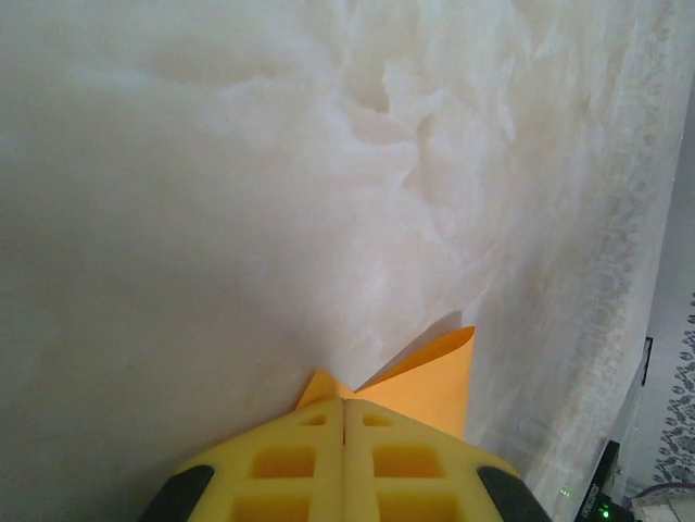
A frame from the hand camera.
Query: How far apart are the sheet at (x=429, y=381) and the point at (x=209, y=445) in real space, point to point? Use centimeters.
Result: around 6.4 centimeters
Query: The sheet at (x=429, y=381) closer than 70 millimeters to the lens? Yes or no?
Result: no
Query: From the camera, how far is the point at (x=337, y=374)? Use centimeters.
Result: around 9.4 centimeters
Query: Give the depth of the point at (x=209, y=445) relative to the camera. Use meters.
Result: around 0.072 meters
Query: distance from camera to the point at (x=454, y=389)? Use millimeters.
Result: around 129 millimeters
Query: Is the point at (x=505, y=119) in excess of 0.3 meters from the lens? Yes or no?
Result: no
